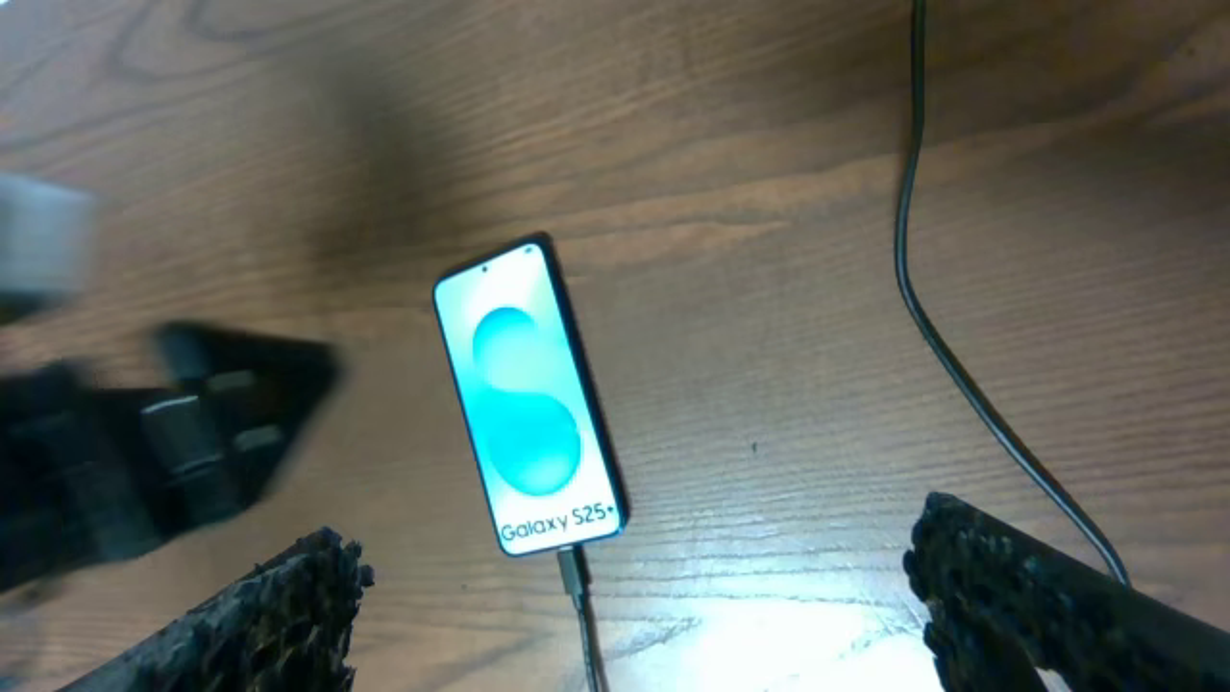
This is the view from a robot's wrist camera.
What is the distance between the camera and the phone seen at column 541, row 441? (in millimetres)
About 326 mm.
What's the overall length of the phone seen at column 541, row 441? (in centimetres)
That's around 15.8 cm.
